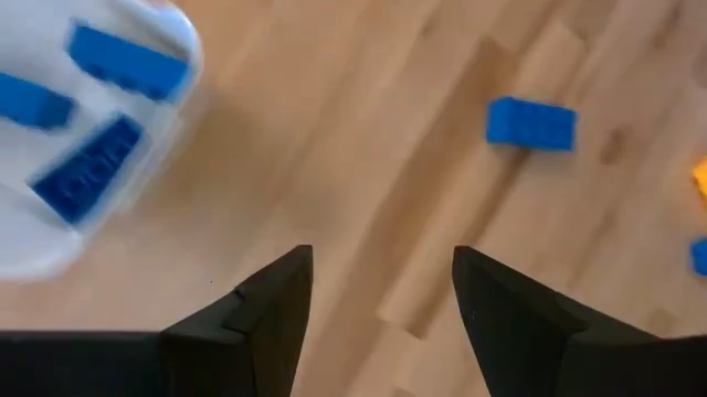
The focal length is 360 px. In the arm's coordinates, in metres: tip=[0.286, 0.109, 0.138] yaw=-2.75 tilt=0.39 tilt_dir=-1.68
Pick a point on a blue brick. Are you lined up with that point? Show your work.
Blue brick: at (533, 121)
Spot straight below the gripper: (330, 225)
Gap right in the image ≈ 0.147 m
Gap up in the image ≈ 0.076 m
Image right, in the arm's axes = (cos(yaw), sin(yaw)) = (cos(-2.75), sin(-2.75)) = (-0.924, -0.382)
Image up, in the arm's axes = (-sin(yaw), cos(yaw)) = (0.382, -0.924)
Move = gap right × image right + gap up × image up = 0.147 × (-0.924, -0.382) + 0.076 × (0.382, -0.924) = (-0.107, -0.126) m
Target = tip + move = (0.286, 0.109) + (-0.107, -0.126) = (0.179, -0.017) m
Distance to move = √((-0.107)² + (-0.126)²) = 0.165 m
Lined up (within 0.02 m)? 0.165 ≥ 0.02, so no
